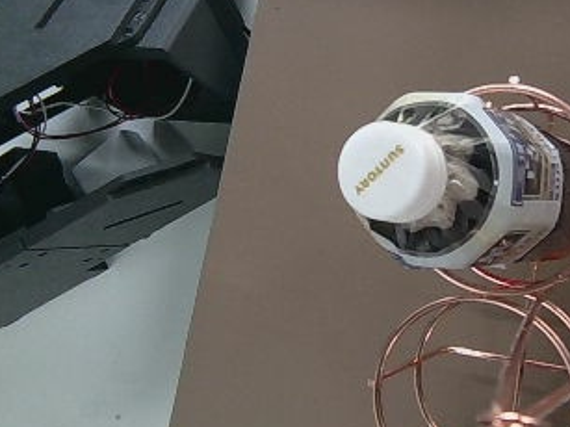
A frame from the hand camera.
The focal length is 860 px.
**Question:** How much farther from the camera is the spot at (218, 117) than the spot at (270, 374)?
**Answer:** Roughly 8.9 cm

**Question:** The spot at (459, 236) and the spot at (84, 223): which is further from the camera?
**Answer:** The spot at (84, 223)

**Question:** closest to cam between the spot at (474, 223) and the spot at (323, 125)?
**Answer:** The spot at (474, 223)

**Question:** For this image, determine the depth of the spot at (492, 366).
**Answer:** Roughly 47.6 cm

